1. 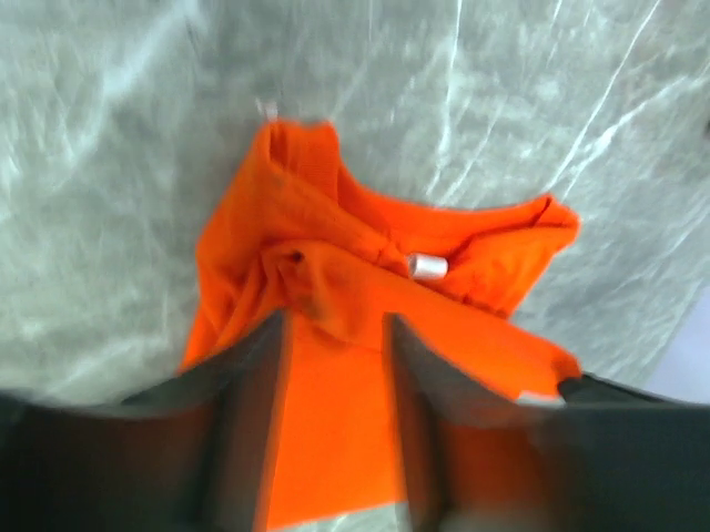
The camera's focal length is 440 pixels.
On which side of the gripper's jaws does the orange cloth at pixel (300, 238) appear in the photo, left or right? Left.
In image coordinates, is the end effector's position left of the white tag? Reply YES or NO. YES.
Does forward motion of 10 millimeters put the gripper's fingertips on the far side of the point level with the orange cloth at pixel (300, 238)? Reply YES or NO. NO.
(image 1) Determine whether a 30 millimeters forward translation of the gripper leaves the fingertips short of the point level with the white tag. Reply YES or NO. YES.
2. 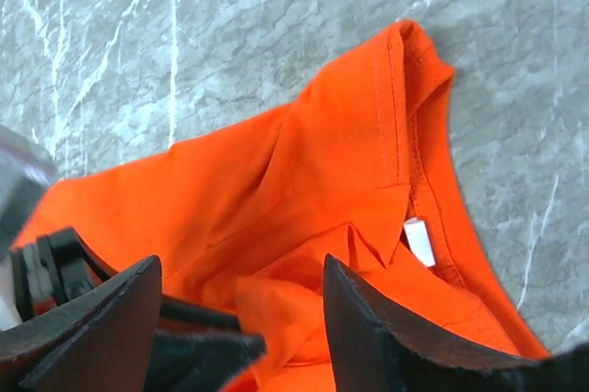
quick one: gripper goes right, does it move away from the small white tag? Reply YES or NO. NO.
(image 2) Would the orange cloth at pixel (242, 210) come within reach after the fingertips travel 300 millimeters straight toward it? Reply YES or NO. YES.
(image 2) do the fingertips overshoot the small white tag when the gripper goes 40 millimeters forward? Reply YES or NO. NO.
